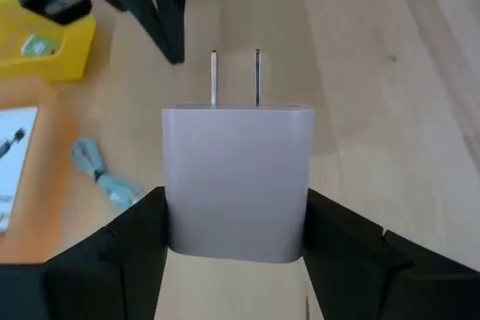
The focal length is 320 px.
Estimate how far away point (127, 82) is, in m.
0.363
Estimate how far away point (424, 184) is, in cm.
24.3
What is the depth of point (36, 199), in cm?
29.3
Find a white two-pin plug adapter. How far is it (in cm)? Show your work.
Location: (238, 183)
Opposite edges: (163, 150), (309, 163)
Apparent size = sqrt((309 - 163)^2 + (163 - 150)^2) = 147 px
Physical size ≈ 4.1 cm
Distance = focal length * physical size / apparent size = 320 * 4.1 / 147 = 8.9 cm
